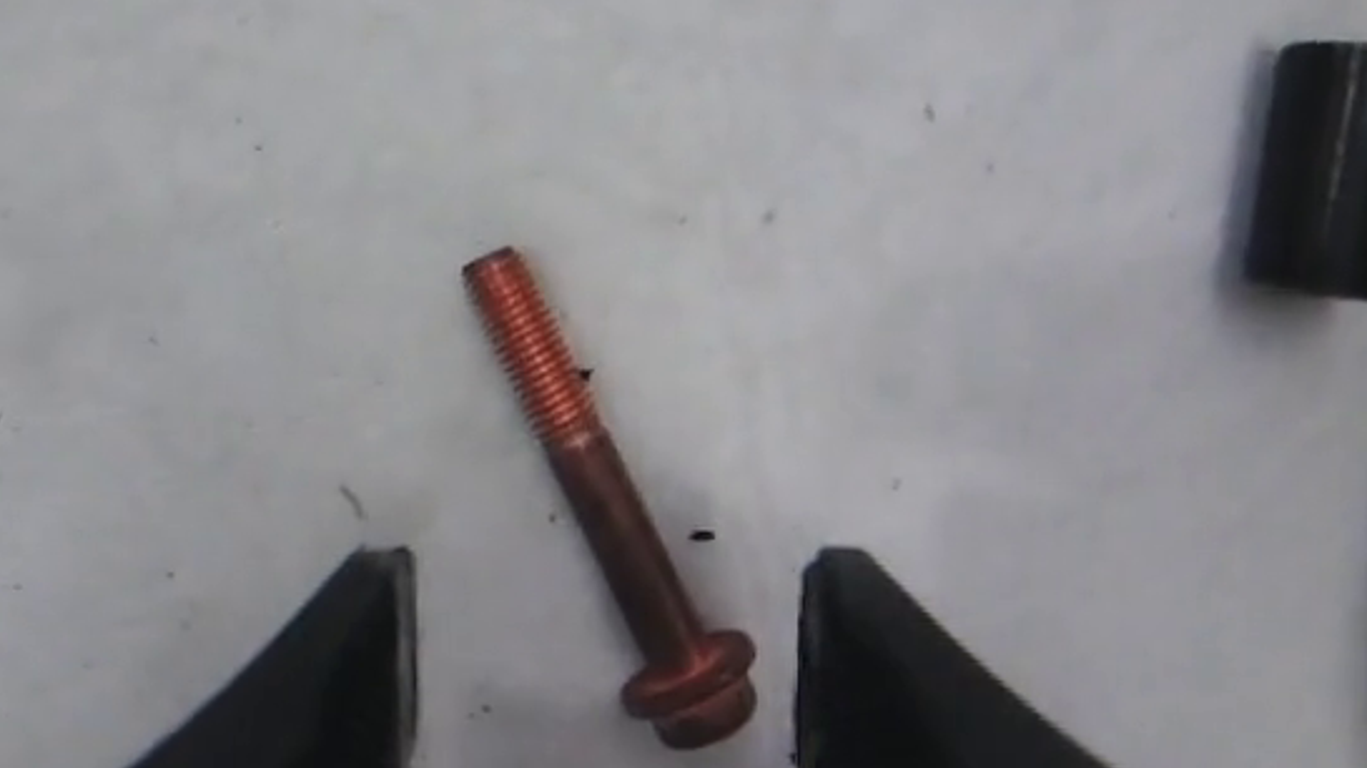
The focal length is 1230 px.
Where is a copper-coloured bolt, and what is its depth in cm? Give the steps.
Location: (600, 498)
Edges: (546, 298), (714, 742)
Span in the image = sqrt((714 - 546)**2 + (742 - 298)**2) = 475 px
True span ~ 6.6 cm
Distance from the camera = focal length * true span / span in the image = 1230 * 6.6 / 475 = 17.1 cm
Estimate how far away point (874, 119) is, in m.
0.173
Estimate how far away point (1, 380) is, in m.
0.176
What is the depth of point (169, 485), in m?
0.179
